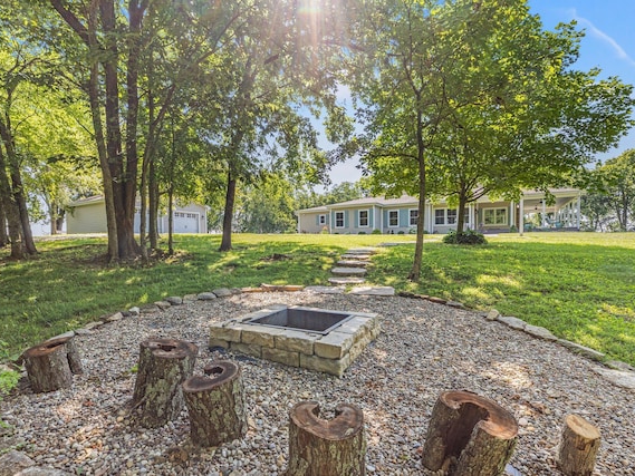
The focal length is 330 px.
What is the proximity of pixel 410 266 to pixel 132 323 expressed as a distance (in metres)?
5.75

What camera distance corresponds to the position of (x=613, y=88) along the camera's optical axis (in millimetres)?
8994

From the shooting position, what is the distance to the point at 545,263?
7.81m

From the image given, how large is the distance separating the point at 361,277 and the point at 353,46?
550 centimetres

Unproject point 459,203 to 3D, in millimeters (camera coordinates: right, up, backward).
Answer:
(5249, 1285, -12415)

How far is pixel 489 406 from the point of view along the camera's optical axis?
1827mm

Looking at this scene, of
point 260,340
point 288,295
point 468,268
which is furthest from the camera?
point 468,268

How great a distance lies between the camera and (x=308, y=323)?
3893 millimetres

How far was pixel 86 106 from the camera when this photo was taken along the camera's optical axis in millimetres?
8663

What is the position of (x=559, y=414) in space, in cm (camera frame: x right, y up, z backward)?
(176, -128, -245)

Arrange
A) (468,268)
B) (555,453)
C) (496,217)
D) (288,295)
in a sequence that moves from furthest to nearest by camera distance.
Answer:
(496,217), (468,268), (288,295), (555,453)

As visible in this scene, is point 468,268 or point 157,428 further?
point 468,268

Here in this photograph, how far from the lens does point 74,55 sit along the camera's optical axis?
587cm

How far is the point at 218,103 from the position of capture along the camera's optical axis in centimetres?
758

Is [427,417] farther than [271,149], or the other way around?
[271,149]

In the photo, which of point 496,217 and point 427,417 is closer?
point 427,417

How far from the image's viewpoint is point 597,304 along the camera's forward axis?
5.12 meters

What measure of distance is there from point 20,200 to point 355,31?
9.76 m

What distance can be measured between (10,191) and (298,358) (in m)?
8.50

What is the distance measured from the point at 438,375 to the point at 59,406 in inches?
117

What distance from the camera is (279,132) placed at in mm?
10023

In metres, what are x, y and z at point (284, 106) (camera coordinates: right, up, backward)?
(-1.08, 4.16, -10.30)

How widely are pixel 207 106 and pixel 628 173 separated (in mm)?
39609
